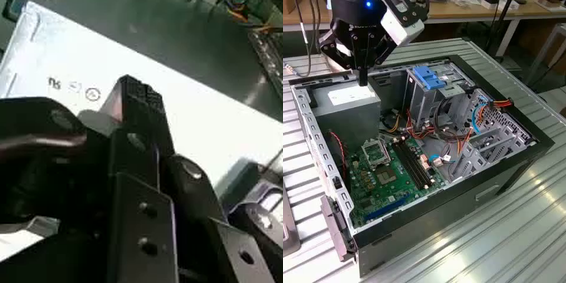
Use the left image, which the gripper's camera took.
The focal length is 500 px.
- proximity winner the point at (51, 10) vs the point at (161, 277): the point at (161, 277)
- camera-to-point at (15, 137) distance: 10 cm
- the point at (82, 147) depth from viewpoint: 11 cm
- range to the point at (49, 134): 11 cm
